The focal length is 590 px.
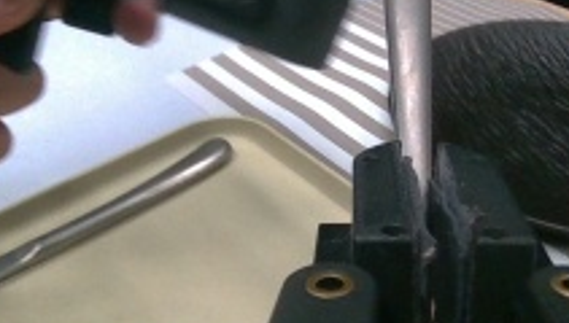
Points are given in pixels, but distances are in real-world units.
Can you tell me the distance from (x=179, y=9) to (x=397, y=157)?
64 millimetres

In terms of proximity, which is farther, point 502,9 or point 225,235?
point 502,9

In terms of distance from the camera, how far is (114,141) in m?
0.352

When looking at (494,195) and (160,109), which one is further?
(160,109)

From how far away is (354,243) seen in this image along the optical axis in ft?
0.250

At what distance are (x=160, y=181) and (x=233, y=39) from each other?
0.186 m

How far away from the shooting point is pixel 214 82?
0.396m

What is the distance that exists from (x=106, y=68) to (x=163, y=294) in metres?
0.213

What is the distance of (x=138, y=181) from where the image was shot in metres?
0.316

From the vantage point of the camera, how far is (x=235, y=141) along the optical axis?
33.6 centimetres

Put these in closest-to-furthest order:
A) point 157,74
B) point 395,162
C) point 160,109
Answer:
point 395,162 < point 160,109 < point 157,74

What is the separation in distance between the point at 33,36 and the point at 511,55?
300 millimetres

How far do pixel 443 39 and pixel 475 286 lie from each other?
1.084 feet

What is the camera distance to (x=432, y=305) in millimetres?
85

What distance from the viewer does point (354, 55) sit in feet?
1.356

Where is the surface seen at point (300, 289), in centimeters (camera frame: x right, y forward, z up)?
(0.2, 7.0, -1.5)

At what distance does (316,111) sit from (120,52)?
162 mm

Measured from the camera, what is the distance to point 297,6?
0.419 ft

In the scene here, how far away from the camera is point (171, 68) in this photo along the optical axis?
0.414 metres

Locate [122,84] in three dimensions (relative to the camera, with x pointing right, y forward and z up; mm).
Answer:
(-104, 401, 50)

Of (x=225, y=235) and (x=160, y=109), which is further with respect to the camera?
(x=160, y=109)

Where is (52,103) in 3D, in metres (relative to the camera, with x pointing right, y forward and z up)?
(-0.143, 0.388, 0.036)

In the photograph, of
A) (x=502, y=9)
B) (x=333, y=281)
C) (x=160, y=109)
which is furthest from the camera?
(x=502, y=9)
